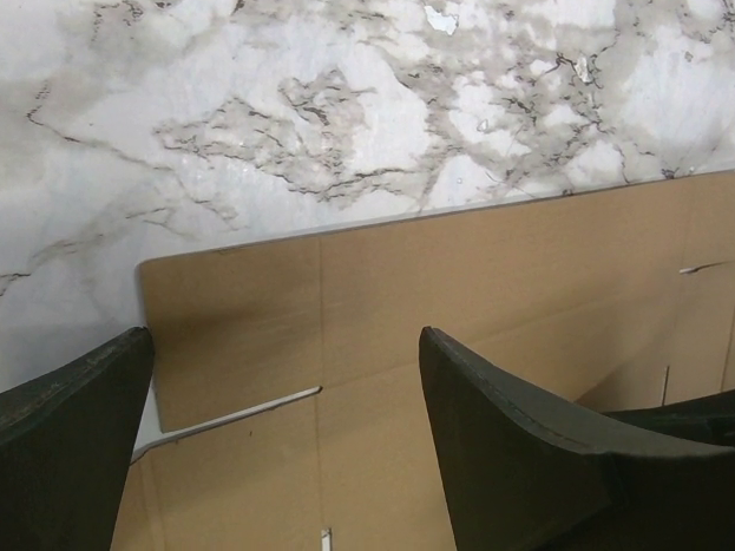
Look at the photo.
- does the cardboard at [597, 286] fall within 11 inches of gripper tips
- Yes
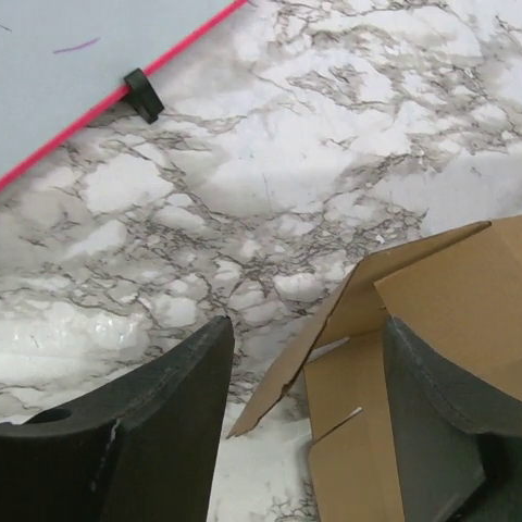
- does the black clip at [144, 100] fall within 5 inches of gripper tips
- No
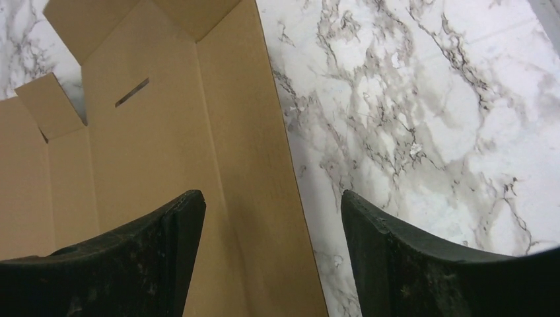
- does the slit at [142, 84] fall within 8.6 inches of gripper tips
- Yes
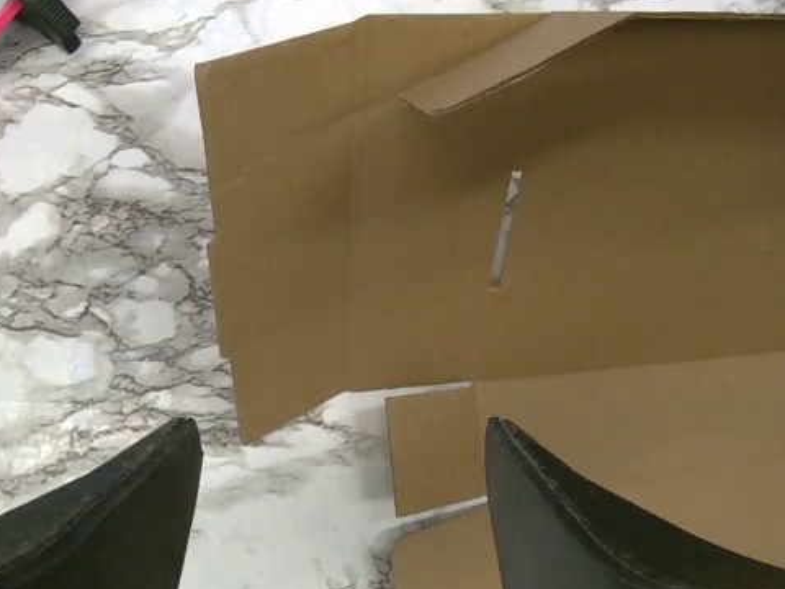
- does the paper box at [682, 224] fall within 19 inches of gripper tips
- Yes
